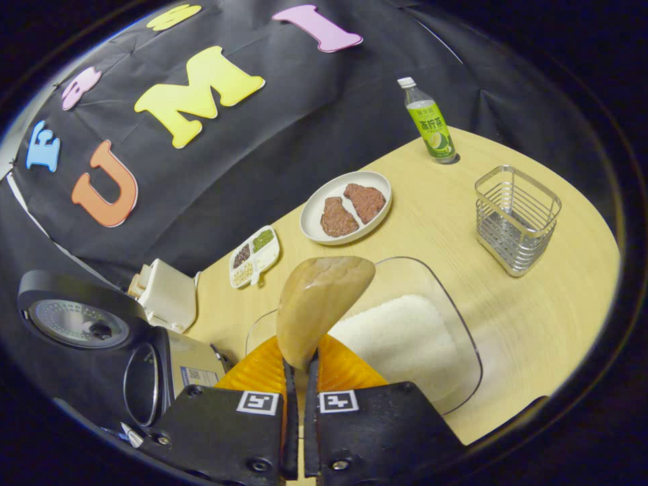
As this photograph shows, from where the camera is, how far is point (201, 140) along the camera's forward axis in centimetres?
50.4

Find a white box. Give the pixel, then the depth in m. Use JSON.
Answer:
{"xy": [167, 293], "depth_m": 0.414}

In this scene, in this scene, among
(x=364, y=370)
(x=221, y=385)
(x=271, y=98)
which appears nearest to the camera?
(x=221, y=385)

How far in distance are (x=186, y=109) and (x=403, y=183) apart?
650 millimetres

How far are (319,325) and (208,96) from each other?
0.72m

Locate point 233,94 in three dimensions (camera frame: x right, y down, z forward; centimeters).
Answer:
(-24.4, -50.0, 44.7)

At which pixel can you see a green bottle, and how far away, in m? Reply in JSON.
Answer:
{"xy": [429, 122], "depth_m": 0.310}

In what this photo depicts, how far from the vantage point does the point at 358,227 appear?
15.46 inches

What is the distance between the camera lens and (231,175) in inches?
23.40

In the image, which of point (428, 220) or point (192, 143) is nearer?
point (428, 220)

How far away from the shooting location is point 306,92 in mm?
488

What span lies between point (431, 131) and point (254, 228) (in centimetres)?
62.8

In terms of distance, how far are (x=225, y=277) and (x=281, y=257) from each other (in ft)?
0.64

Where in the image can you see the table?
[539,316]

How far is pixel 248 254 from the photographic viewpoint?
525 millimetres

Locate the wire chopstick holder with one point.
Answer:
(515, 219)

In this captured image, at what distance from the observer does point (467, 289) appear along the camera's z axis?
22.3 cm

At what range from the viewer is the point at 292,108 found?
20.30 inches

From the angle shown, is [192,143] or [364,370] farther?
[192,143]

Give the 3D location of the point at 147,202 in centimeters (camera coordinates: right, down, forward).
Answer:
(-57.9, -16.0, 53.0)

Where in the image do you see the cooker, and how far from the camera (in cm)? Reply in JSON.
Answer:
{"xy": [154, 378], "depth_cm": 14.6}

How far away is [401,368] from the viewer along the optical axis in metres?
0.20

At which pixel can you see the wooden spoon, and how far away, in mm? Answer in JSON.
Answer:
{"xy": [319, 304], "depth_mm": 84}
